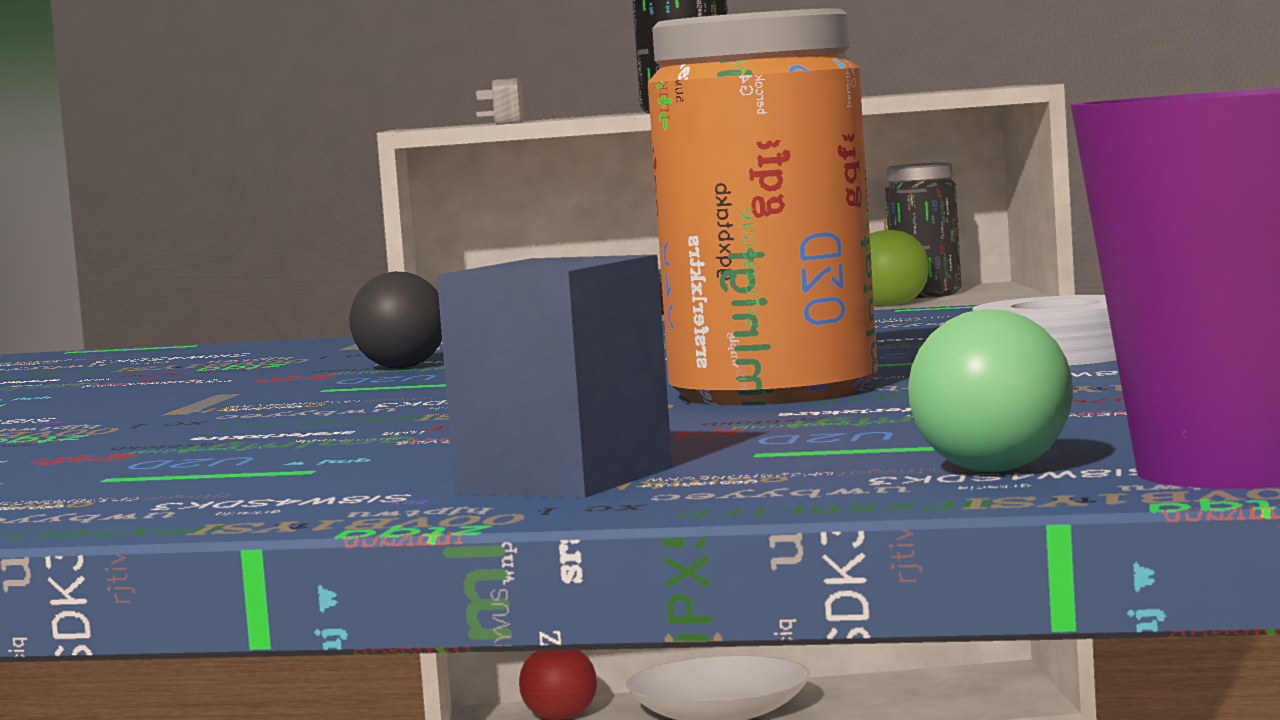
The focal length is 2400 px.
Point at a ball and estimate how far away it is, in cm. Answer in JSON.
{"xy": [990, 390], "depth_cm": 61.1}
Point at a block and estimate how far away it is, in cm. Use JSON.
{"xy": [555, 375], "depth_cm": 63.8}
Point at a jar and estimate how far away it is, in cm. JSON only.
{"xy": [762, 207], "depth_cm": 78.4}
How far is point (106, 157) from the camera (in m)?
5.661
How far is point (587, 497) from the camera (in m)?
0.639
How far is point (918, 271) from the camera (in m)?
2.194
